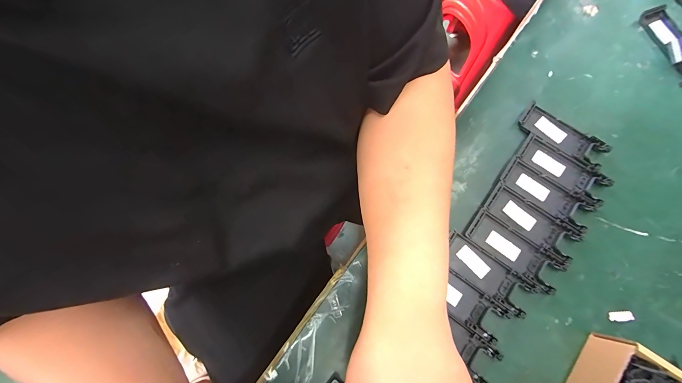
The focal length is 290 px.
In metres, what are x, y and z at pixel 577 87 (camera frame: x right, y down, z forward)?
(0.300, -0.132, 0.365)

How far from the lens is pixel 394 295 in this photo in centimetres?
22.6

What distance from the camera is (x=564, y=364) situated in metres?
0.285

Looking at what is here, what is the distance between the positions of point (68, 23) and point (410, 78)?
0.254 metres

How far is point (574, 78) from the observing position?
369 millimetres

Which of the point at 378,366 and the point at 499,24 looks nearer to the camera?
the point at 378,366

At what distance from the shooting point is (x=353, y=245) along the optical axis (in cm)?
104.4

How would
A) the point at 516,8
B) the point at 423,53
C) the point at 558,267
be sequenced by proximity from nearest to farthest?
the point at 423,53 → the point at 558,267 → the point at 516,8

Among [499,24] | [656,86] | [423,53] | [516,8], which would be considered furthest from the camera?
[499,24]

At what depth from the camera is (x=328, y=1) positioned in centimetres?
20.3

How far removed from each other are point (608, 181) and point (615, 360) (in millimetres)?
188

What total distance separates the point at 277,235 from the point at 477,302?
0.220 m

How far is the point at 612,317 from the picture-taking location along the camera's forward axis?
0.292m

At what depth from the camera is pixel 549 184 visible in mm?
332

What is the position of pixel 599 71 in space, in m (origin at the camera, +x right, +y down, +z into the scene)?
(0.333, -0.155, 0.369)

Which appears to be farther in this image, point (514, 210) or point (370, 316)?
point (514, 210)

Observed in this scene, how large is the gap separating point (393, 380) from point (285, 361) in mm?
130

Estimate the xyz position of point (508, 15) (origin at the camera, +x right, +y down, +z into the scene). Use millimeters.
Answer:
(433, -455, 740)

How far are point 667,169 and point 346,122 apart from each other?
1.241ft

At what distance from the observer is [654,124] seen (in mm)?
351

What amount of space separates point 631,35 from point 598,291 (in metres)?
0.355

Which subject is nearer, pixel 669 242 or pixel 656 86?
pixel 669 242

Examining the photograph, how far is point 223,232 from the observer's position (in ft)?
0.903
